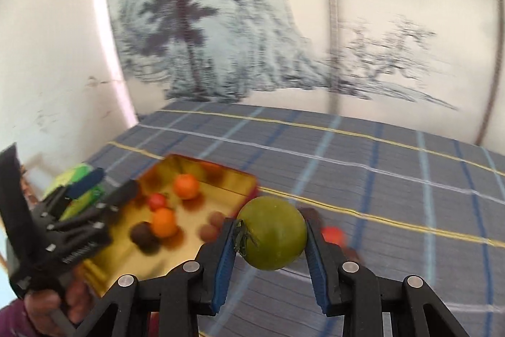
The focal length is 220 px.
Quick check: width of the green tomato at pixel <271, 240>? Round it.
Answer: Probably around 3 centimetres.
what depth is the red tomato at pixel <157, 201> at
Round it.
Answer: It's 29 centimetres away.
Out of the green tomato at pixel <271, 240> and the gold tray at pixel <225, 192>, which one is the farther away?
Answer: The gold tray, I'd say.
